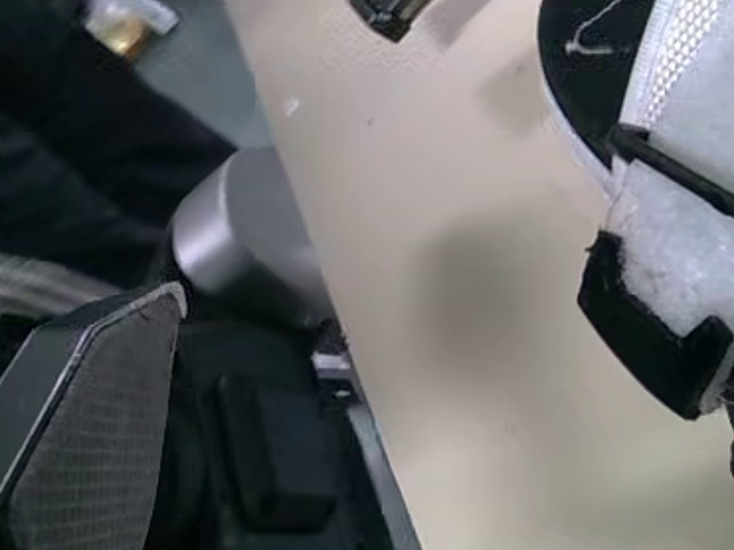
Along the camera's viewing axis, point (600, 325) is 90 millimeters out.
Going straight from point (384, 347) to point (456, 202) covers 37 millimeters.
A string stretched from point (50, 473) to point (693, 357) would measure 64 millimeters.
Relative to the camera, point (50, 473) sits at a depth of 67 millimeters.
Point (131, 547) lies at roughly 83 millimeters from the camera.
The distance between the camera and point (384, 347) comes out to 172 millimeters.
